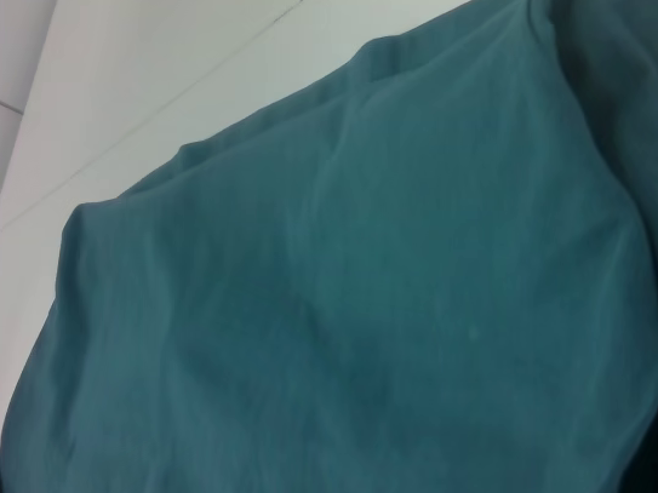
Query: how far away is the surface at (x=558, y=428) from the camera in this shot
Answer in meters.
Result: 0.220
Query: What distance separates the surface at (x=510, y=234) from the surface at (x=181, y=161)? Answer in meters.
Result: 0.309
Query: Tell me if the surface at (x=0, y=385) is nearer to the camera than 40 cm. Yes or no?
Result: no
